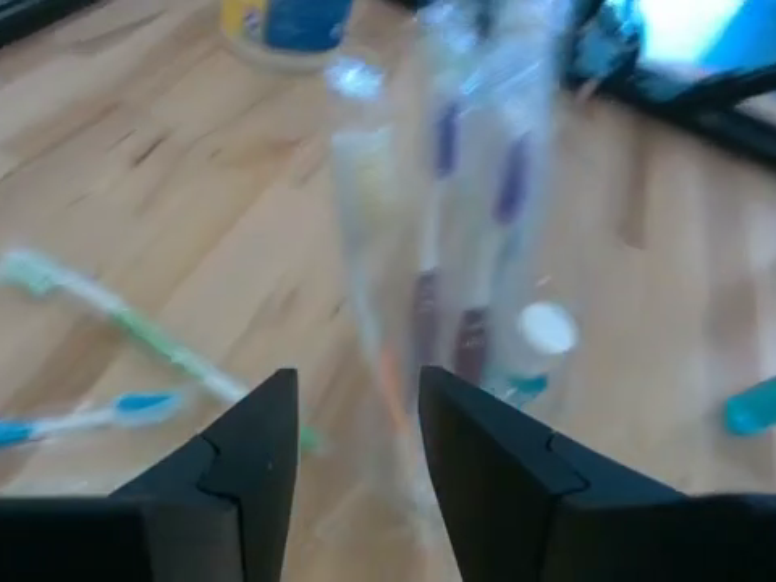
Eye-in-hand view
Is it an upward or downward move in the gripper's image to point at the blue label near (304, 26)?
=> up
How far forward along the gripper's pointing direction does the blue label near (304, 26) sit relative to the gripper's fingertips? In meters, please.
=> 0.358 metres
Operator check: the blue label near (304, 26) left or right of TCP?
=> left
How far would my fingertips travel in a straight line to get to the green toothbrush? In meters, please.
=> 0.238 metres
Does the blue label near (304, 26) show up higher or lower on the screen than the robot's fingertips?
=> higher
